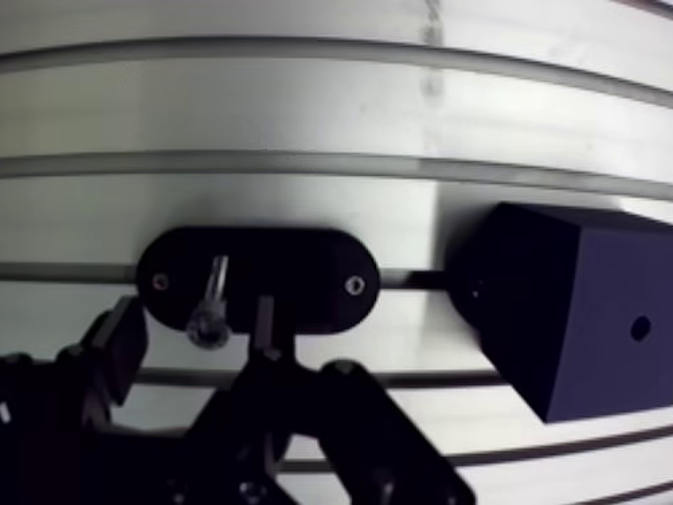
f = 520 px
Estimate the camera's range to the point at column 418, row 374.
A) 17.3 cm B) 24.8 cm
B
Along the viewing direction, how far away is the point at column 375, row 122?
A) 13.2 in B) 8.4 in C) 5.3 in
B
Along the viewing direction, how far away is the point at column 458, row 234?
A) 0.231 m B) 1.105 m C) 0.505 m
A
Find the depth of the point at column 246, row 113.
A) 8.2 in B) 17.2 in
A
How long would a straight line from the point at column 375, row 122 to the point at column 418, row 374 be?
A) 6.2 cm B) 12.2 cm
B
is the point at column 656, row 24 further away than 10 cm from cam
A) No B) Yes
B
